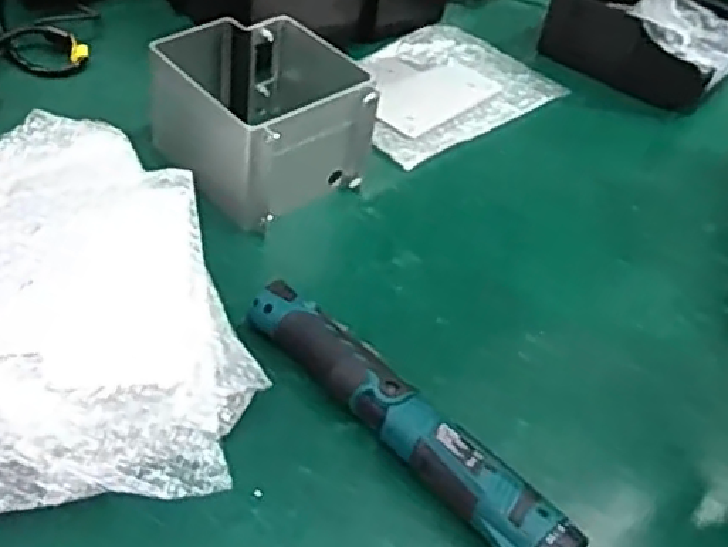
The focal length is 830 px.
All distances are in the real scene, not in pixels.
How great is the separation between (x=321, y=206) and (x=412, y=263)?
91 mm

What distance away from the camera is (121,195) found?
1.740ft

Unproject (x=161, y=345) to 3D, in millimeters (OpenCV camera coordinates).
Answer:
(-117, 42, 466)

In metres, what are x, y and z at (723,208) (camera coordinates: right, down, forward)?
(0.293, -0.057, 0.784)

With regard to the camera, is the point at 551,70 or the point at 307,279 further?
the point at 551,70

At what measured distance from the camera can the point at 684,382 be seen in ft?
2.105

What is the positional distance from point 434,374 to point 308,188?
0.191 m

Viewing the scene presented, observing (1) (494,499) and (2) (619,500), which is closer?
(1) (494,499)

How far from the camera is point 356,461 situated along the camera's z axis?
1.796ft

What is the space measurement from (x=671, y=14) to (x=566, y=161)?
0.594 ft

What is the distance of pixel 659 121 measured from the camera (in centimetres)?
87.2

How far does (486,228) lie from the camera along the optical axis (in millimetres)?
722

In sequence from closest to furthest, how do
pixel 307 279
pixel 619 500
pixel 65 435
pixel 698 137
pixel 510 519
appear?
1. pixel 65 435
2. pixel 510 519
3. pixel 619 500
4. pixel 307 279
5. pixel 698 137

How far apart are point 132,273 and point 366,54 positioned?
0.481 metres

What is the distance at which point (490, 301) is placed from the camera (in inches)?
26.36

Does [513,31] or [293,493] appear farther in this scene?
[513,31]

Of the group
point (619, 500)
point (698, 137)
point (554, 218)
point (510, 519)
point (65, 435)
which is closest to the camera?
point (65, 435)

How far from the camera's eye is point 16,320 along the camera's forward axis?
46.3 cm

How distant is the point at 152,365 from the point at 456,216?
34.2 centimetres

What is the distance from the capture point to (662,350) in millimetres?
664

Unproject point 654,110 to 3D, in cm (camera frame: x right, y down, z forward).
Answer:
(27.3, -16.1, 88.5)

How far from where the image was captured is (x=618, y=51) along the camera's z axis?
880 mm

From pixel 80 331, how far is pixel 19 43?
46.8 cm
